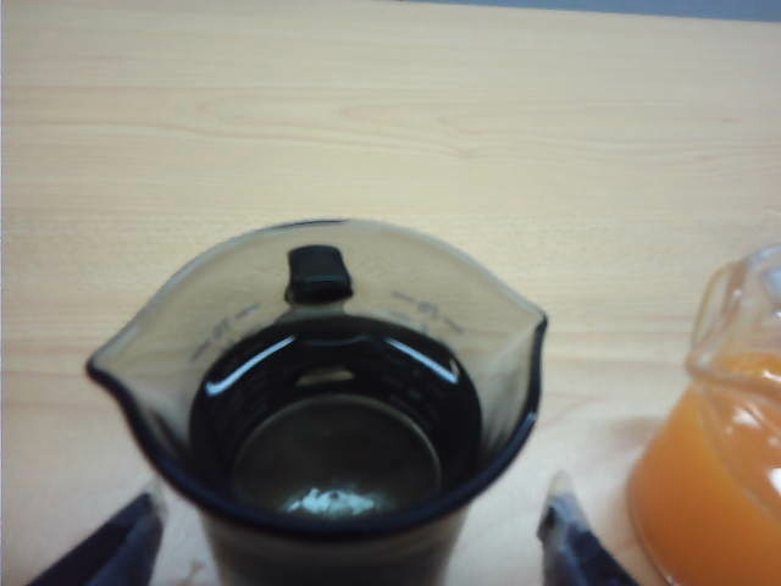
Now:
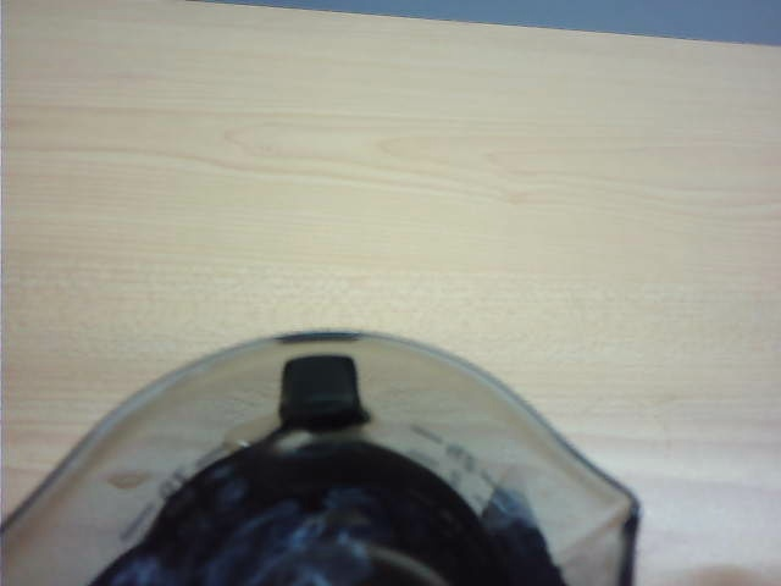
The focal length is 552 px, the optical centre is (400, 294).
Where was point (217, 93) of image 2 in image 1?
[189, 70]
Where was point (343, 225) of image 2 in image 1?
[313, 179]
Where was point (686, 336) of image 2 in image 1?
[608, 257]
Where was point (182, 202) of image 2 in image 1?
[167, 164]
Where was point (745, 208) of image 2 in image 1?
[664, 156]
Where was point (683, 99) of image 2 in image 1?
[616, 66]
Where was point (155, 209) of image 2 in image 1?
[143, 171]
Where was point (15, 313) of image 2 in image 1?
[30, 257]
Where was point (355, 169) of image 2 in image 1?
[321, 133]
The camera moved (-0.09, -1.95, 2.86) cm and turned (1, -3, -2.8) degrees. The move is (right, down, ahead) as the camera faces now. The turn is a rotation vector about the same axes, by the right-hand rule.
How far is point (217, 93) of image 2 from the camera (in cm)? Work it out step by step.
In image 1: (189, 70)
Lens distortion: small
With the camera's turn undone = (189, 70) rotated by (-1, 3, 2.8) degrees = (233, 76)
Disparity in y = 76 − 93 = -17 px
Pixels from centre = 76 − 294 = -218 px
Depth = (focal length × move down − pixels from centre × move ahead) ÷ disparity = (552 × (-1.95) − (-218) × 2.86) ÷ (-17) = (-1076.4 − (-623.48)) ÷ (-17) = -452.92 ÷ (-17) = 26.6 cm
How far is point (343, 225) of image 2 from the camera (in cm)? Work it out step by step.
In image 1: (313, 179)
Lens distortion: small
With the camera's turn undone = (313, 179) rotated by (-1, 3, 2.8) degrees = (348, 186)
Disparity in y = 186 − 225 = -39 px
Pixels from centre = 186 − 294 = -108 px
Depth = (focal length × move down − pixels from centre × move ahead) ÷ disparity = (552 × (-1.95) − (-108) × 2.86) ÷ (-39) = (-1076.4 − (-308.88)) ÷ (-39) = -767.52 ÷ (-39) = 19.7 cm
